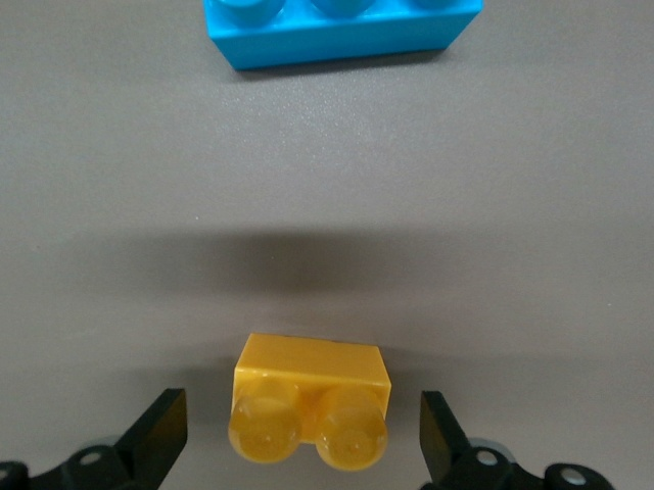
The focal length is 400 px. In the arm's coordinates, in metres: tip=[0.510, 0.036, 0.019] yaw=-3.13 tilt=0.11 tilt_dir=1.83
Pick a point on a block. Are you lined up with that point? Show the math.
Block: pixel (317, 392)
Spot straight below the gripper: (305, 399)
Gap right in the picture ≈ 0.005 m
Gap up in the picture ≈ 0.008 m
Picture right, in the arm's axes = (cos(yaw), sin(yaw)) = (cos(-3.13), sin(-3.13)) = (-1.000, -0.012)
Picture up, in the arm's axes = (-sin(yaw), cos(yaw)) = (0.012, -1.000)
Move = gap right × picture right + gap up × picture up = 0.005 × (-1.000, -0.012) + 0.008 × (0.012, -1.000) = (-0.005, -0.008) m
Target = tip + move = (0.510, 0.036) + (-0.005, -0.008) = (0.505, 0.028) m
Distance to move = √((-0.005)² + (-0.008)²) = 0.009 m
Lined up (within 0.02 m)? 0.009 < 0.02, so yes
